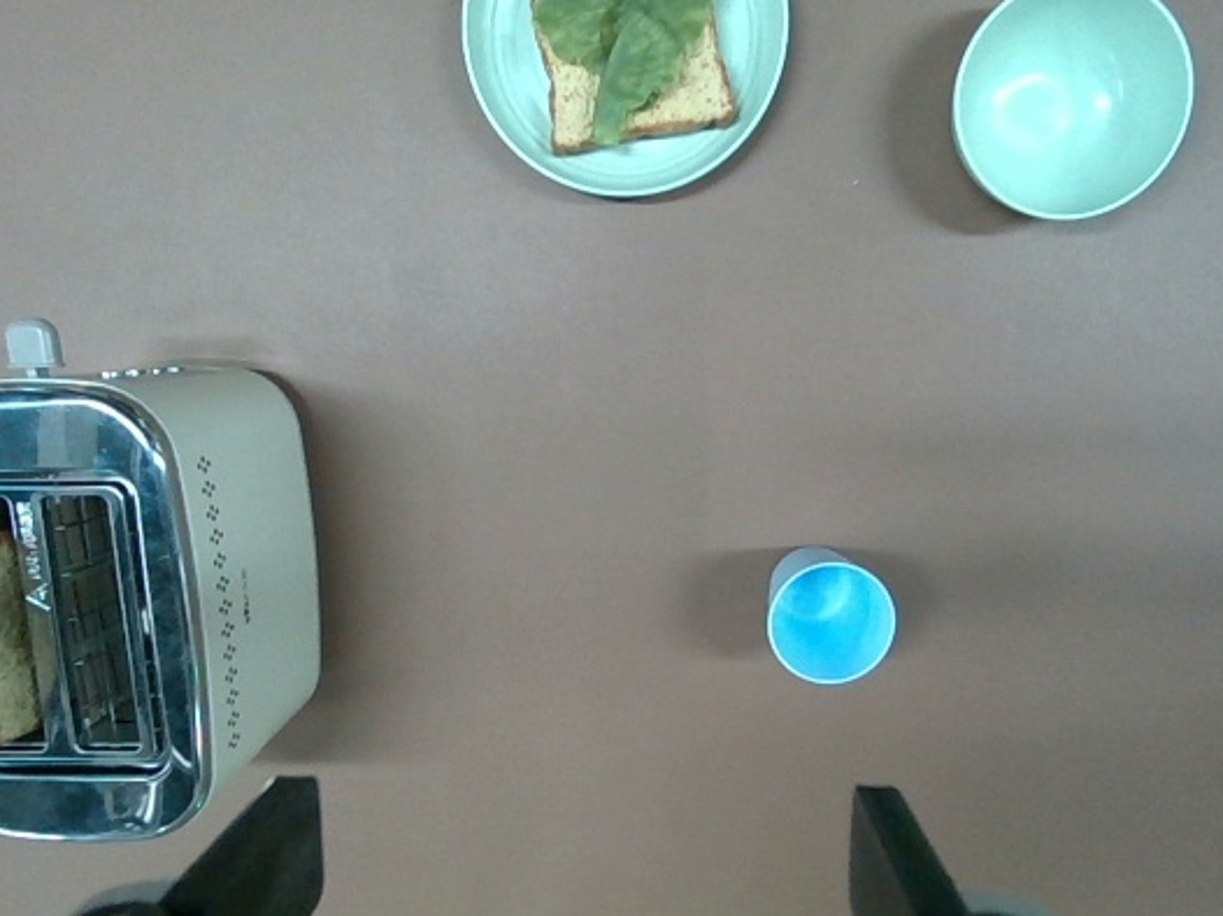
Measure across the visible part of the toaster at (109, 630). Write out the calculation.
Actual size: about 25.4 cm
Opposite edges: (95, 378), (122, 837)
Size in the image = sqrt((122 - 95)^2 + (837 - 378)^2) = 460 px
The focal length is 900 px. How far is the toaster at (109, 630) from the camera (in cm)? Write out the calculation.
Distance = focal length * actual size / size in the image = 900 * 25.4 / 460 = 49.7 cm
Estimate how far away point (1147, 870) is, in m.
0.66
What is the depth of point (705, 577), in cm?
63.0
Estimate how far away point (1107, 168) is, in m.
0.55
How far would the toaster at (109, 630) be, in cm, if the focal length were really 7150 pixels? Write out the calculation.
Distance = focal length * actual size / size in the image = 7150 * 25.4 / 460 = 394.8 cm
